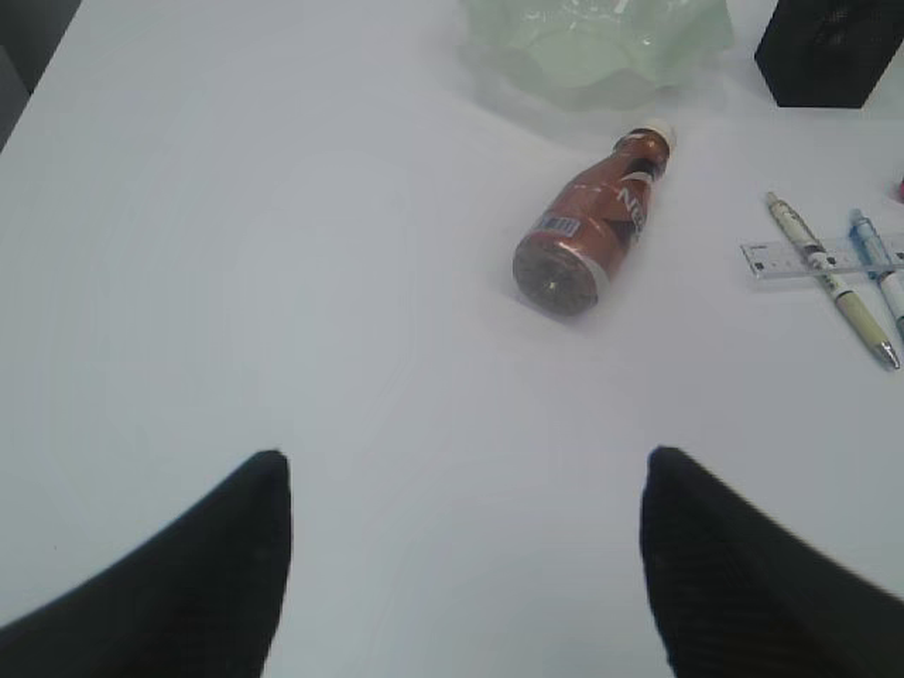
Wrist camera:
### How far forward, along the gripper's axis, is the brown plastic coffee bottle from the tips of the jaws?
274 millimeters in the pointing direction.

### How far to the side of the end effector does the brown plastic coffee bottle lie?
My estimate is 66 millimeters right.

